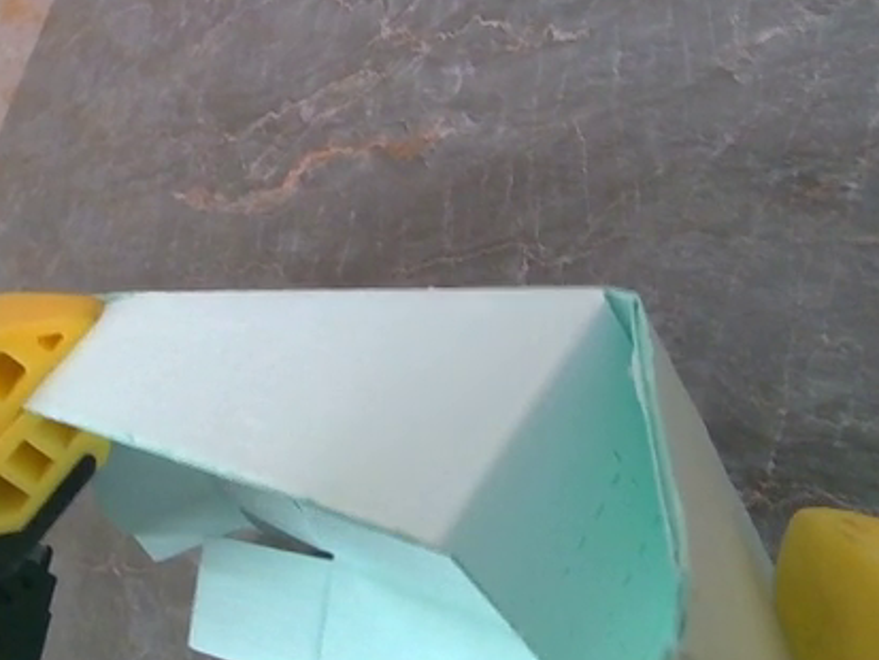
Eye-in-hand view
Would you say the paper box at (524, 569) is less than 0.011 m from the gripper's fingertips? No
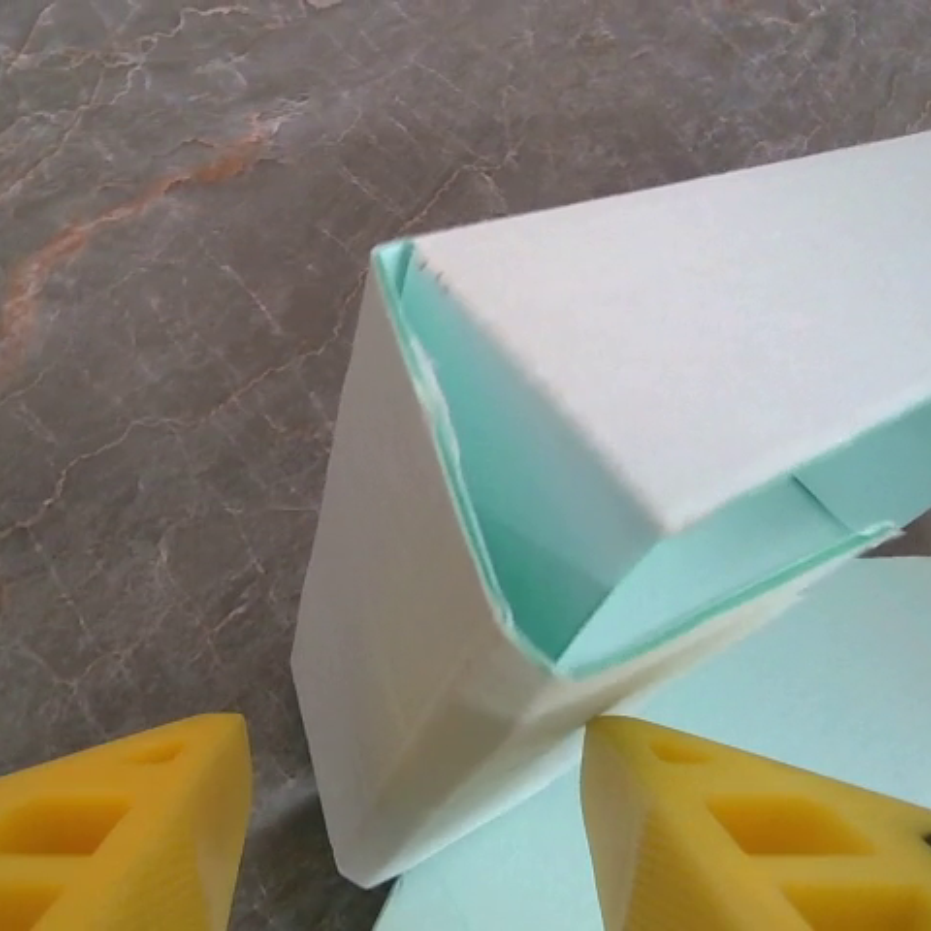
Would you say the paper box at (629, 417) is less than 0.03 m from the gripper's fingertips? No
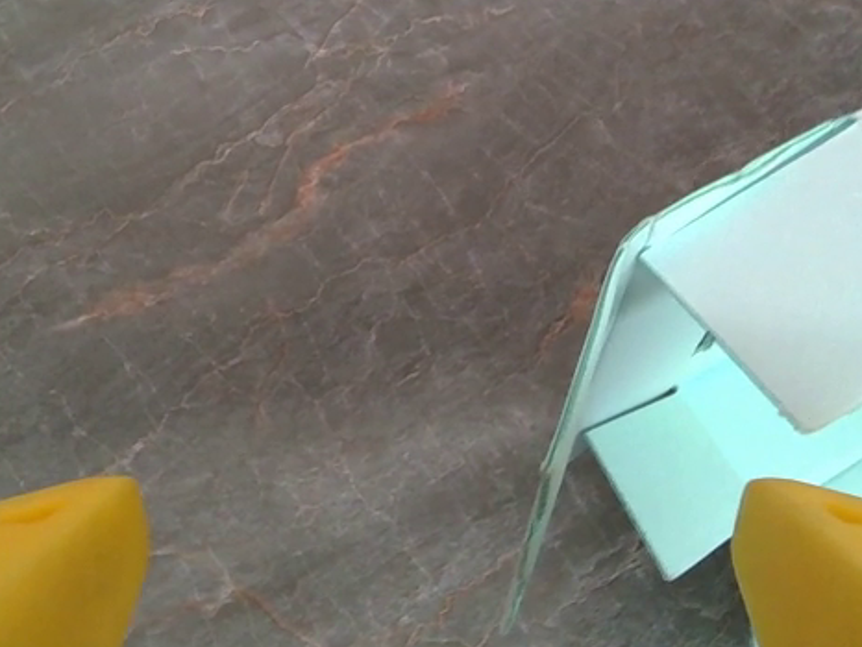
Would you say the paper box at (818, 320) is less than 0.1 m from the gripper's fingertips? Yes
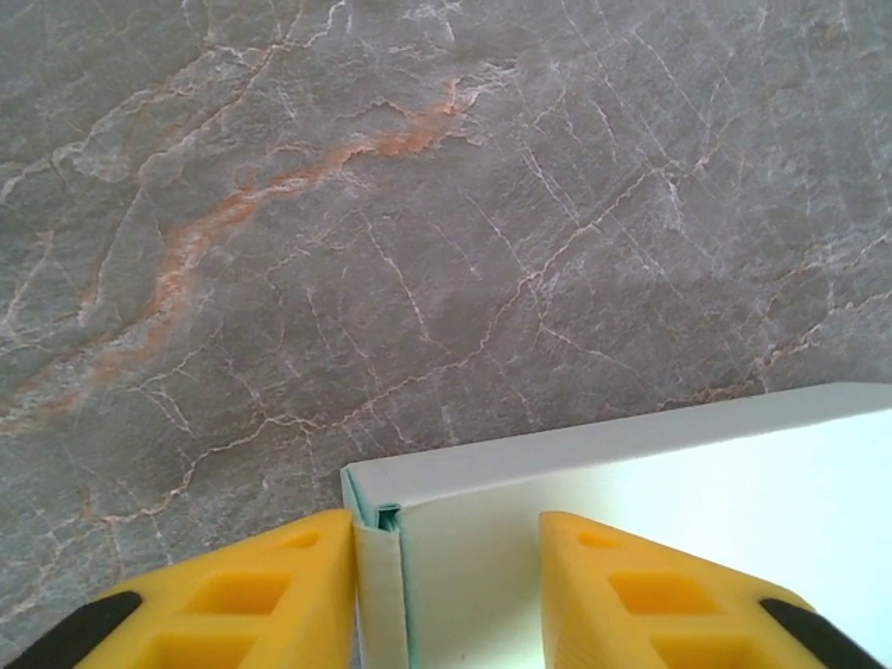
Would you say the box at (770, 487) is less than 0.034 m from the gripper's fingertips? No
